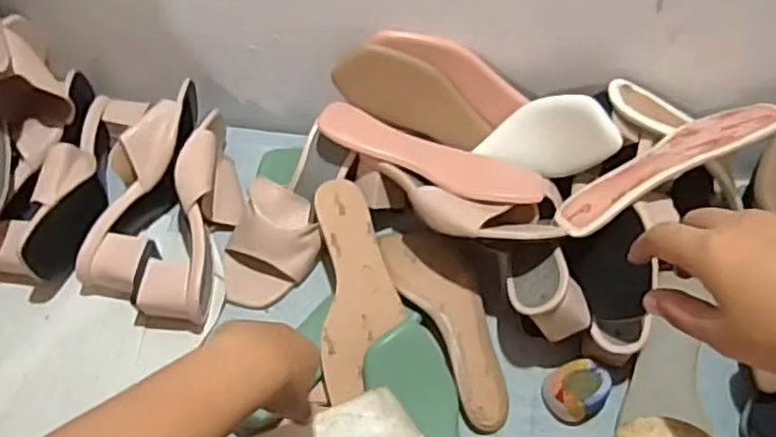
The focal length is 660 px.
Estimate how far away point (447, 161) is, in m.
0.68
